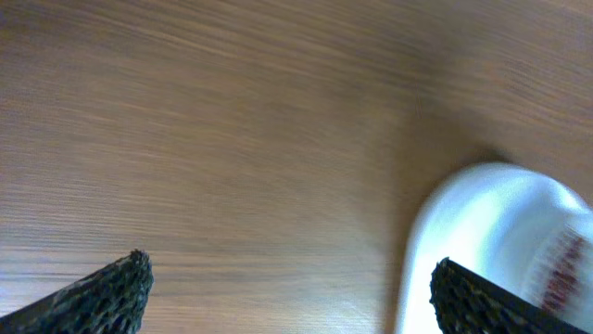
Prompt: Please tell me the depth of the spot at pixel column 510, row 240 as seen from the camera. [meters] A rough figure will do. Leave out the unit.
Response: 0.21

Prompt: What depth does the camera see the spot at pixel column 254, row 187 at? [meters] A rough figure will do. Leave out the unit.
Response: 0.21

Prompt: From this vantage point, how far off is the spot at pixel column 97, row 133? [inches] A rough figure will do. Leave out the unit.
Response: 7

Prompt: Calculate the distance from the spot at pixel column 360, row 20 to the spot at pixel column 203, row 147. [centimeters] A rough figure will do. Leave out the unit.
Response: 15

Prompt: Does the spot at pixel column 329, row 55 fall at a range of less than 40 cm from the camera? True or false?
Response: True.

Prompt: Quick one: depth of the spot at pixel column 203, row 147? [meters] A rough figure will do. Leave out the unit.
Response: 0.20

